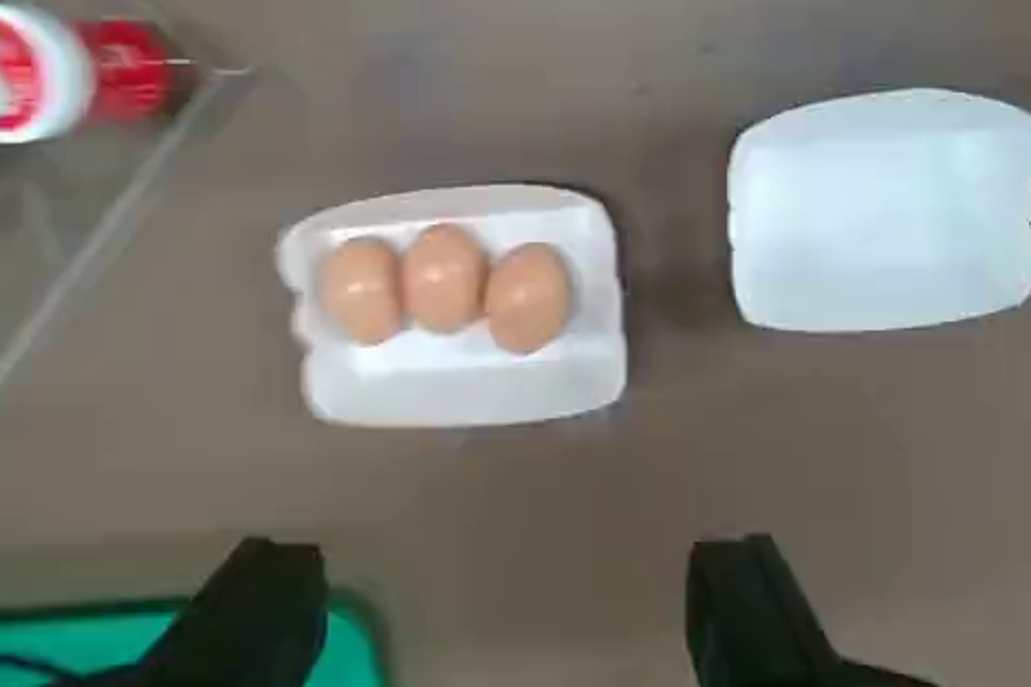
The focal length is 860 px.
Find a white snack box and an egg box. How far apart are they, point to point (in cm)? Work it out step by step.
White snack box: at (886, 212), depth ~ 43.6 cm
Egg box: at (452, 302), depth ~ 43.5 cm
Gap across the image ~ 22.7 cm
Depth gap = 43.6 - 43.5 = 0.1 cm
Total distance = sqrt(gap across the image**2 + depth gap**2) = sqrt(22.7**2 + 0.1**2) = 22.7 cm
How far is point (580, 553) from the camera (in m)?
0.510
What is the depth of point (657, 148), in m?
0.441
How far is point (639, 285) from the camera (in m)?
0.462
